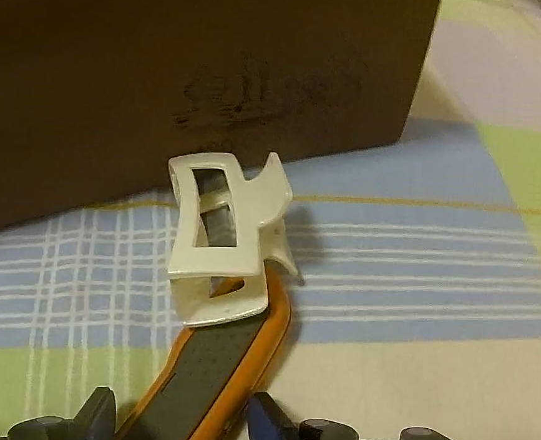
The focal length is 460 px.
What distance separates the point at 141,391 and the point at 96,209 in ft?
0.320

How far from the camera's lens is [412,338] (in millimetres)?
187

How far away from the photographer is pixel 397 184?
0.242 metres

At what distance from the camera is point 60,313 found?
0.599 ft

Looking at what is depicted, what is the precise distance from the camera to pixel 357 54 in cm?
20.2

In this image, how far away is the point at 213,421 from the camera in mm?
143

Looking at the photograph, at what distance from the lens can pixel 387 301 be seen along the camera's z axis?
19.7 centimetres

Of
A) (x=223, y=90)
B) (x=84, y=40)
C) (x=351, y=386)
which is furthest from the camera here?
(x=223, y=90)

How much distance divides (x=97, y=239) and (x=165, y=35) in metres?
0.101

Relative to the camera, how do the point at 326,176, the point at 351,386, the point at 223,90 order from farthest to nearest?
the point at 326,176, the point at 223,90, the point at 351,386

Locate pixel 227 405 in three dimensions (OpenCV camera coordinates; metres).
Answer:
(-0.013, 0.062, 0.148)

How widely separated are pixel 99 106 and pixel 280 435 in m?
0.142

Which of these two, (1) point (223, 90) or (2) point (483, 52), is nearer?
(1) point (223, 90)

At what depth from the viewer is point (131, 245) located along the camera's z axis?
0.208 meters

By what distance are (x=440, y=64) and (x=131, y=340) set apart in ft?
0.957

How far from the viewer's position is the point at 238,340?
0.163 metres

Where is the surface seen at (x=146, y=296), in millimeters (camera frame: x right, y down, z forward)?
(-53, 32, 192)

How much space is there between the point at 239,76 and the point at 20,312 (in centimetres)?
14.0

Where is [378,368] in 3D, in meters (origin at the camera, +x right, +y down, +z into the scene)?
(0.045, 0.058, 0.178)

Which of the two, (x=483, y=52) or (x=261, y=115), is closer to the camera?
(x=261, y=115)

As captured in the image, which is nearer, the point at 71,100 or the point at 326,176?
the point at 71,100

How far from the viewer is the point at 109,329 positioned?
18.1 cm

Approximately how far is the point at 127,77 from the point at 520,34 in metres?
0.396
